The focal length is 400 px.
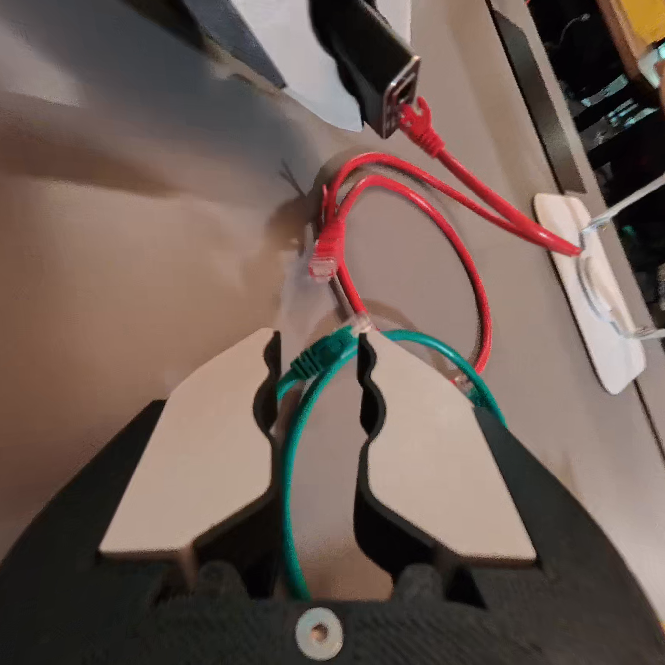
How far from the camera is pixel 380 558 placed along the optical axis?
0.240 feet

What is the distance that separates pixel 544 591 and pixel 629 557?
393 millimetres

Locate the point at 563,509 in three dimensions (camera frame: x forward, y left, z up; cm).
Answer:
(7.1, -4.1, -3.2)

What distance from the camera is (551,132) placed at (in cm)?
55.8

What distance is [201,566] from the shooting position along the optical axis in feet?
0.201

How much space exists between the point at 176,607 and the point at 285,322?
0.149 meters

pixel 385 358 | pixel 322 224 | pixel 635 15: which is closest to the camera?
pixel 385 358

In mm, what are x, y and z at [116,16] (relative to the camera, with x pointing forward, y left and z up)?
(188, 98, 141)

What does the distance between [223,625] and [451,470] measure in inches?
1.91

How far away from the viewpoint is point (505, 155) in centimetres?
42.9

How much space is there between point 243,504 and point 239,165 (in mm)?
181

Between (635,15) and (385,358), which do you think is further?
(635,15)

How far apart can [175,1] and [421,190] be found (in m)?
0.184

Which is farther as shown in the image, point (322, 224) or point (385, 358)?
point (322, 224)

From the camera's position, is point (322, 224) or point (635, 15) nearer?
point (322, 224)

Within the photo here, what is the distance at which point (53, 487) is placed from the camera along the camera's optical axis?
11.8cm

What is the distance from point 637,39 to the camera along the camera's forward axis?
1.618m

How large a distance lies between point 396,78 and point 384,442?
16.3 centimetres

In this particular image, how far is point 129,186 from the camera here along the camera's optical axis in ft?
0.543

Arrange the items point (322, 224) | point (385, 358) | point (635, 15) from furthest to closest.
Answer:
point (635, 15) → point (322, 224) → point (385, 358)

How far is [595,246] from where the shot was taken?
51.0 cm

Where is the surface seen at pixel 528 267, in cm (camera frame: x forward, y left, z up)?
(38.7, -18.3, 5.8)

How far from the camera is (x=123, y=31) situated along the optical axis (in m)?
0.187
